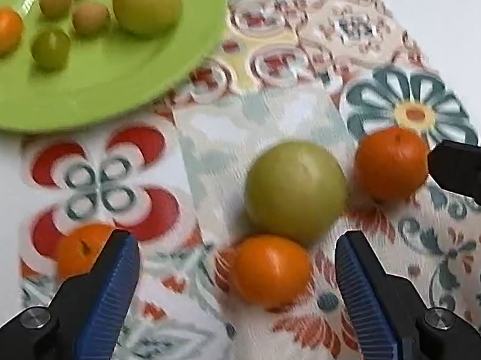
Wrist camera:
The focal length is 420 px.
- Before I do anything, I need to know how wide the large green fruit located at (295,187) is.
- 4.7cm
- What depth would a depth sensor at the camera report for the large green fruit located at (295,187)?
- 17.6cm
